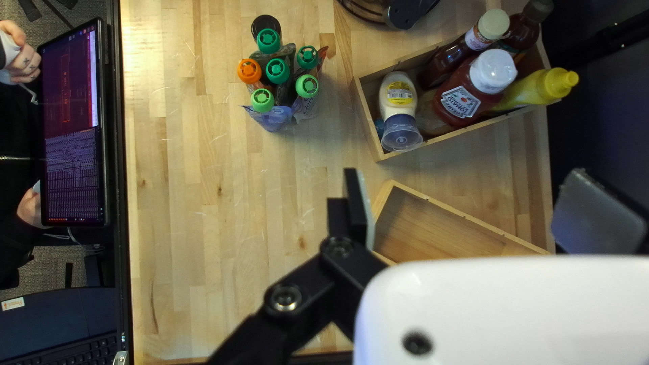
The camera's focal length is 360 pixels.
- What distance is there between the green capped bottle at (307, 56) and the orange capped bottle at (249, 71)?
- Around 8.3 centimeters.
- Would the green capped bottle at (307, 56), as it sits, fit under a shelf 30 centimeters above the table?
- Yep.
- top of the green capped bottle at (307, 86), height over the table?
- Its top is 15.3 centimeters up.
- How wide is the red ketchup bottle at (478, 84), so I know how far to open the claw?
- 7.1 centimeters, roughly.
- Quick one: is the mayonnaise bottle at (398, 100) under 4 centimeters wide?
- Nope.
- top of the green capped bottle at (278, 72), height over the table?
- Its top is 16.2 centimeters up.
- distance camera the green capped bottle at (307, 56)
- Somewhere near 49.3 centimeters.
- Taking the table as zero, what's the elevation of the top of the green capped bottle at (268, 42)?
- It reaches 16.1 centimeters.
